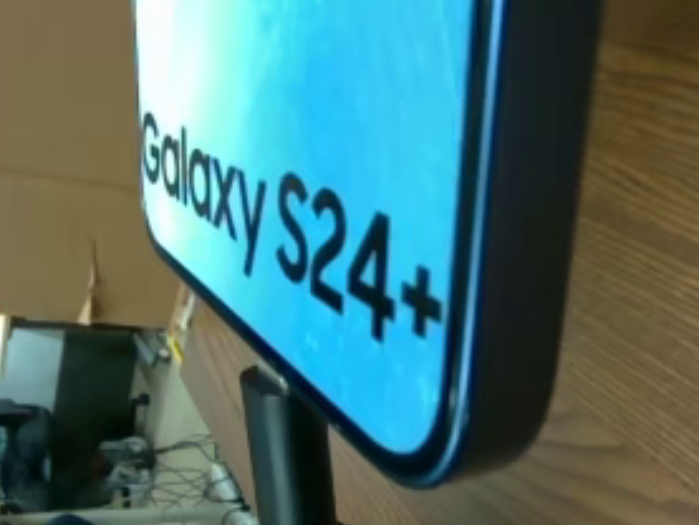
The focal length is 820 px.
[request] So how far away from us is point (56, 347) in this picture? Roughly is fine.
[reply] Around 3356 mm.
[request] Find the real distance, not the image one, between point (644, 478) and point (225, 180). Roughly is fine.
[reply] It comes to 310 mm.
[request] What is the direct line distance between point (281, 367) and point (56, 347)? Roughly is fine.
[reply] Roughly 3521 mm in a straight line.
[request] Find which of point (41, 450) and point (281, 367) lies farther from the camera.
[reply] It's point (41, 450).
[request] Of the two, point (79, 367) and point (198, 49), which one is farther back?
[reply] It would be point (79, 367).
